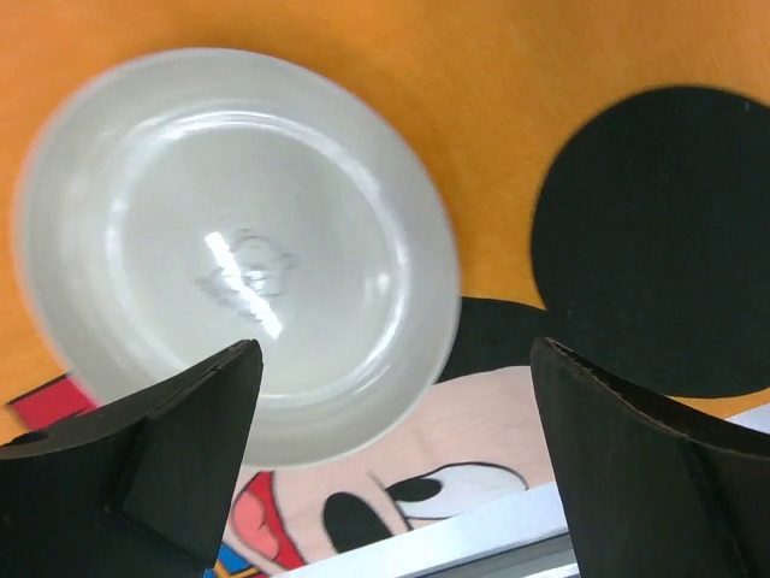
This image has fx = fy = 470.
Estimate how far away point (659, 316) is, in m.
0.226
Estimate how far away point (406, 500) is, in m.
0.277
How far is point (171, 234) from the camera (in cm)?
22.4
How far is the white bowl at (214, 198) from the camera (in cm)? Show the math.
Actual size ≈ 19.6 cm
Edge pixels: (28, 162), (452, 339)
Apparent size = √((452 − 28)² + (339 − 162)²) = 459 px
Depth = focal length × actual size / apparent size = 470 × 19.6 / 459 = 20.1 cm
